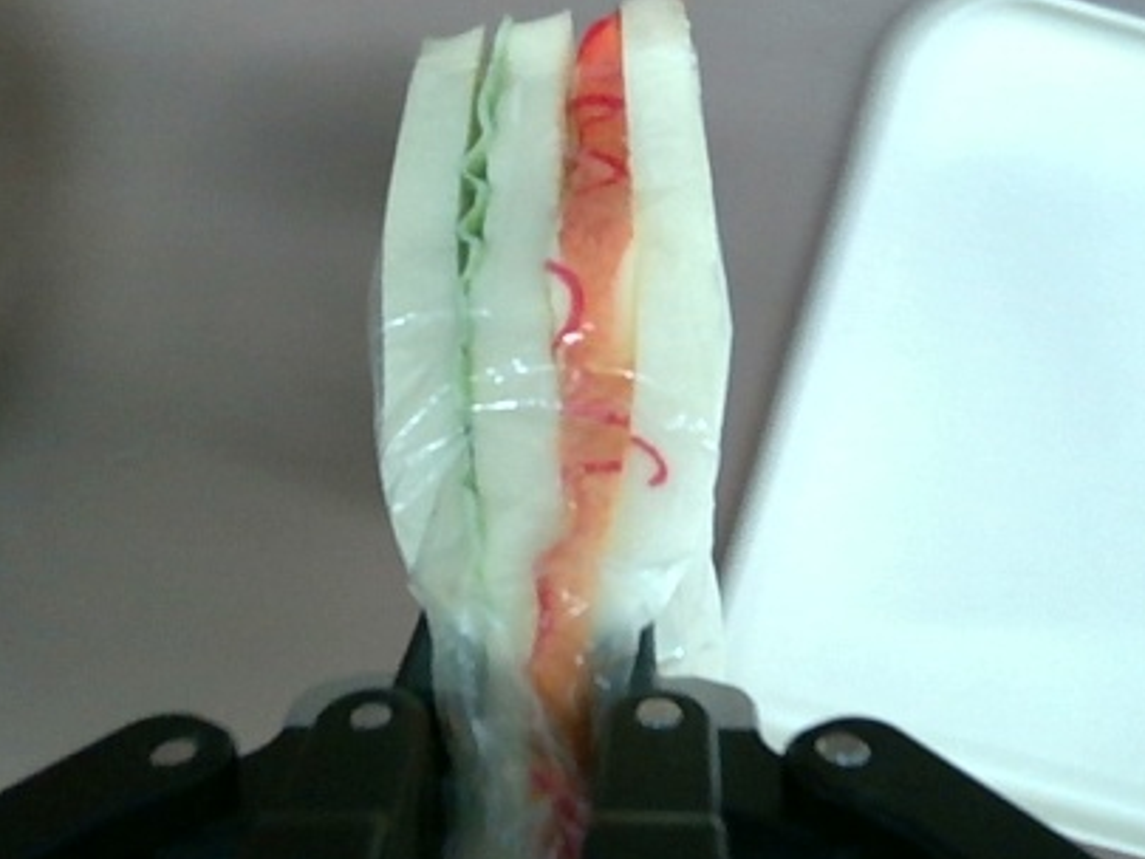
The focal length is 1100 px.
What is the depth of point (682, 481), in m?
0.141
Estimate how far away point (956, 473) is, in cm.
36.0
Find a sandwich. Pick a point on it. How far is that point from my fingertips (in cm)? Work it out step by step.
Where the fingertips would meet: at (548, 623), depth: about 16.3 cm
Sandwich: at (555, 399), depth: about 14.3 cm
Forward = object depth - fingertip depth = 14.3 - 16.3 = -2.0 cm
Right of the fingertips: about 0.2 cm
Down from the fingertips: about -3.6 cm
Distance = sqrt(forward^2 + right^2 + down^2) = sqrt((-2.0)^2 + 0.2^2 + (-3.6)^2) = 4.1 cm
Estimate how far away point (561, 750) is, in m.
0.124
